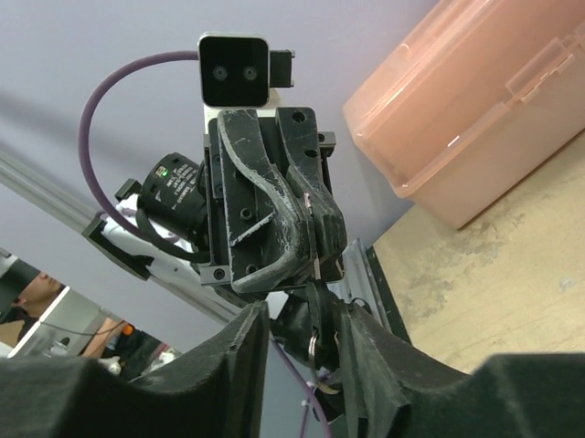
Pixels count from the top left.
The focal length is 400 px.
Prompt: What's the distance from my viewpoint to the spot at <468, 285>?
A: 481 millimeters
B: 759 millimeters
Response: A: 481 millimeters

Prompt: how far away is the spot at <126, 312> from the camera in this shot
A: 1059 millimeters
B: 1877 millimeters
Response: A: 1059 millimeters

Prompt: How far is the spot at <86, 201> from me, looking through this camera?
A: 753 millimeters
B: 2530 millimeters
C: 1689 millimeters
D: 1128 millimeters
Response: A: 753 millimeters

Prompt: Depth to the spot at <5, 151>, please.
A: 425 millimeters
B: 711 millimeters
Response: B: 711 millimeters

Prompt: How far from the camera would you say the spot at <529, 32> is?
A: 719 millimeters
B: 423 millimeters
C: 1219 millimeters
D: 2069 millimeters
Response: B: 423 millimeters

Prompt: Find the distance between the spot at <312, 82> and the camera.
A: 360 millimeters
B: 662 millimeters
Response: B: 662 millimeters

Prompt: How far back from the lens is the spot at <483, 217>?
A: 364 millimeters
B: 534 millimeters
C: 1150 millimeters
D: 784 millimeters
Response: B: 534 millimeters

